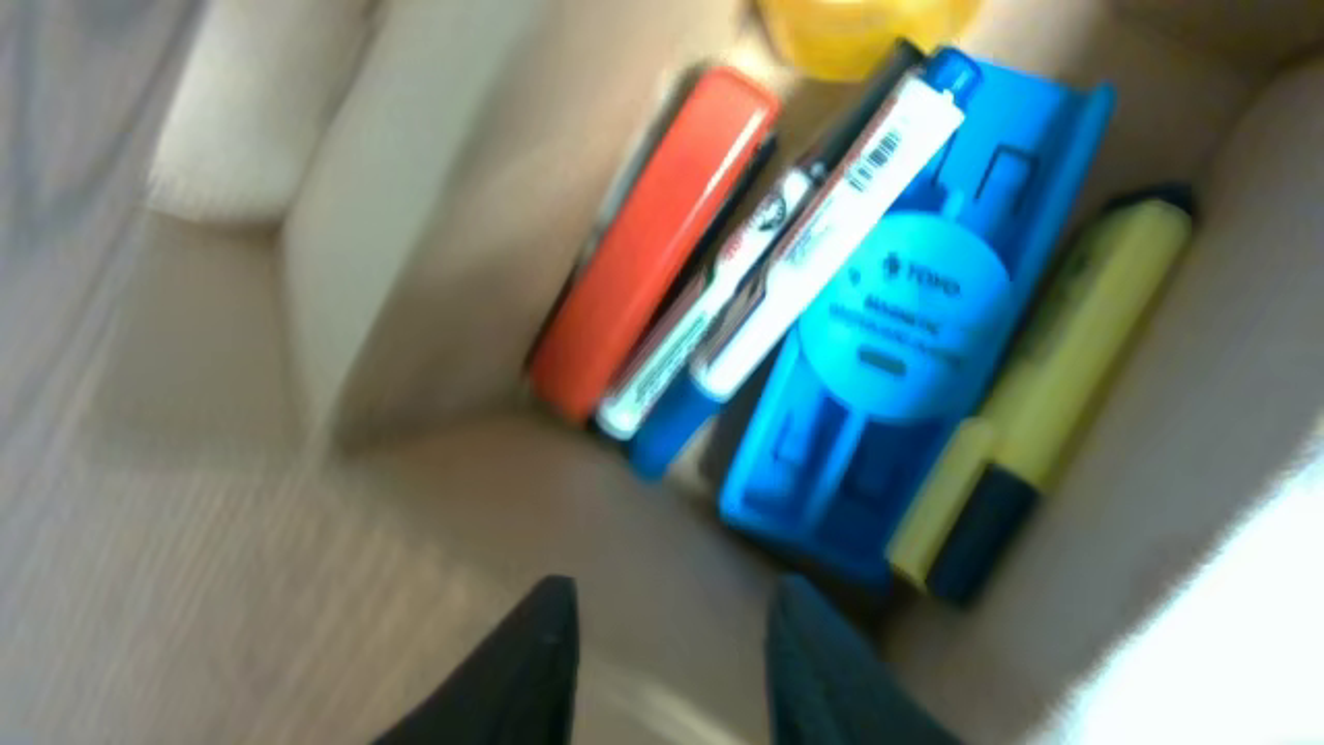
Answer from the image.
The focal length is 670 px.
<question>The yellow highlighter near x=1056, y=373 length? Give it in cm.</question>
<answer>I'd put the yellow highlighter near x=1056, y=373 at 11.1 cm.</answer>
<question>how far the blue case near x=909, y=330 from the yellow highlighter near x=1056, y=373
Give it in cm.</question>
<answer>roughly 3.5 cm</answer>
